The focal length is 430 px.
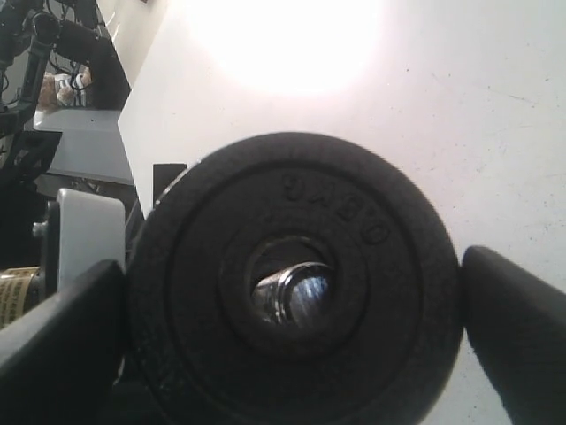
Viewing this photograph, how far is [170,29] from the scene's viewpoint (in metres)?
0.877

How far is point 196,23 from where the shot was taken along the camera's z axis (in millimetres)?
776

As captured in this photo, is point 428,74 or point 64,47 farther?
point 64,47

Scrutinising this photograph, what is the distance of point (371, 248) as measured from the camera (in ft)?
0.339

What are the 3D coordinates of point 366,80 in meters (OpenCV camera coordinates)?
(0.079, -0.106, 0.407)

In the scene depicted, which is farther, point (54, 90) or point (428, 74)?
point (54, 90)

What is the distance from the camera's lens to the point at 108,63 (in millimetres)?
1440

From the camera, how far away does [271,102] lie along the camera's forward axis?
52.2 cm

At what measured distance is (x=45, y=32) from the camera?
4.408 feet

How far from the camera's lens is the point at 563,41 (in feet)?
0.919

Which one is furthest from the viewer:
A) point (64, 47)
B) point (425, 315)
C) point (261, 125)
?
point (64, 47)

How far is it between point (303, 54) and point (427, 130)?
210 millimetres

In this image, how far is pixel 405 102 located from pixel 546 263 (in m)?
0.167

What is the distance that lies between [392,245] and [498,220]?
0.694 ft

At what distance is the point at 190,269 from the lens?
10.0 cm

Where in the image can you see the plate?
(370,345)

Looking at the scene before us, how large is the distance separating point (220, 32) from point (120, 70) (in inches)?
35.09

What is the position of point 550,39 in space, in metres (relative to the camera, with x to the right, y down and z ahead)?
(0.175, -0.101, 0.287)
